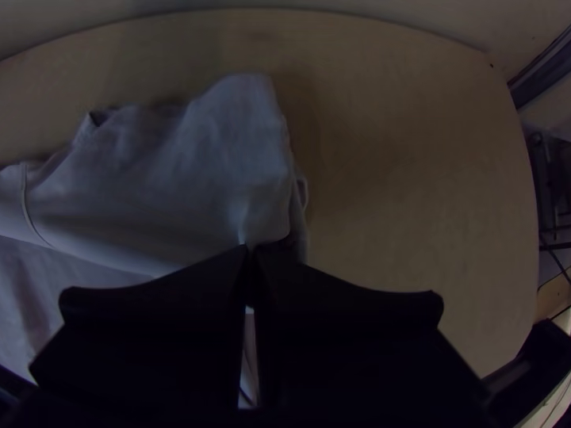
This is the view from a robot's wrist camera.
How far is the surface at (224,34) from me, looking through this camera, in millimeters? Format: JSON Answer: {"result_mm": 191}
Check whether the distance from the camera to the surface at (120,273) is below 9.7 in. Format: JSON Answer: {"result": true}
